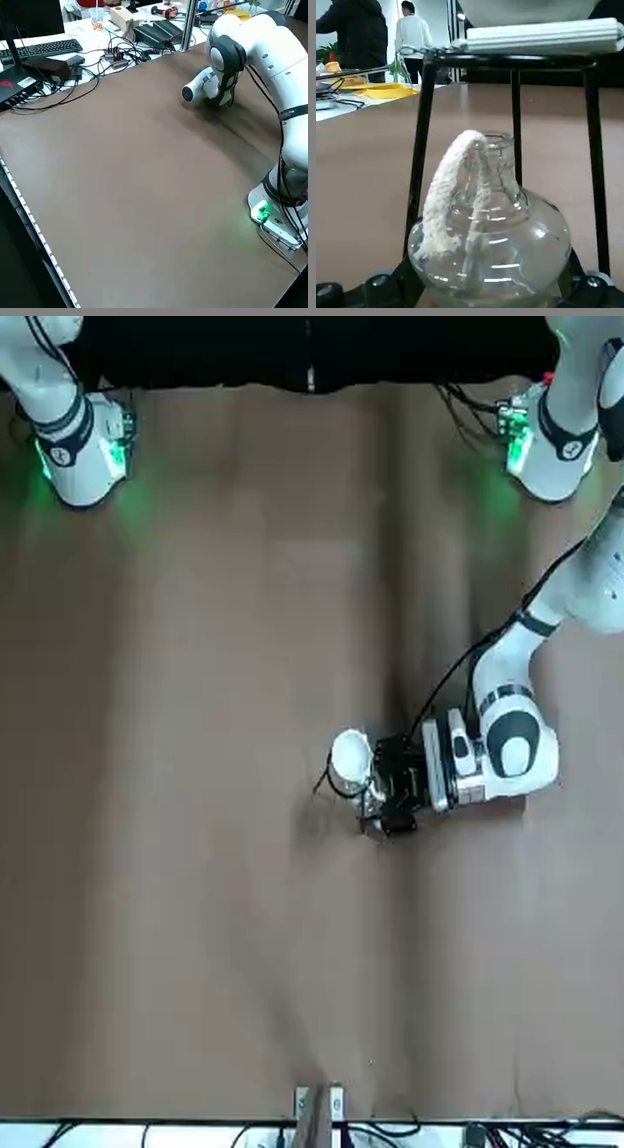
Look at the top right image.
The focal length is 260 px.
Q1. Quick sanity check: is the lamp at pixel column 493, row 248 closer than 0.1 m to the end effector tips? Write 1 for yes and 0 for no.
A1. 1

